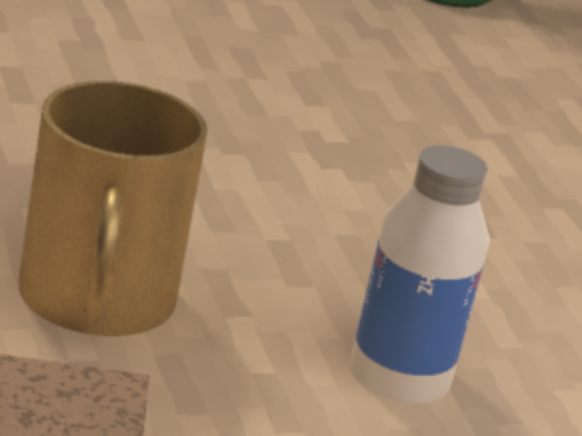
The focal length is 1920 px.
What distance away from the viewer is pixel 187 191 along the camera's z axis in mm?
848

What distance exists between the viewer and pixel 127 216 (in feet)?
2.735

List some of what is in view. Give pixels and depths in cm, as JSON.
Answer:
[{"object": "mug", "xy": [111, 207], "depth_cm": 80.7}, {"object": "bottle", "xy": [424, 280], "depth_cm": 82.9}]

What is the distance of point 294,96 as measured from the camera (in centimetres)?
111.4

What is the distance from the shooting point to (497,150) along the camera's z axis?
1.102 m

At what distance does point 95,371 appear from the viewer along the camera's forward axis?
29.89 inches

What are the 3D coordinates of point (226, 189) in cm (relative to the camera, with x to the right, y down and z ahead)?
(-3.3, -1.5, 100.2)

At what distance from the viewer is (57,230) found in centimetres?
84.4

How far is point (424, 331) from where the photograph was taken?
84.2cm

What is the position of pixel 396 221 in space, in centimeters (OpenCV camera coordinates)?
(4.6, 0.2, 83.3)

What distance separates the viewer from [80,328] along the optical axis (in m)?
0.861
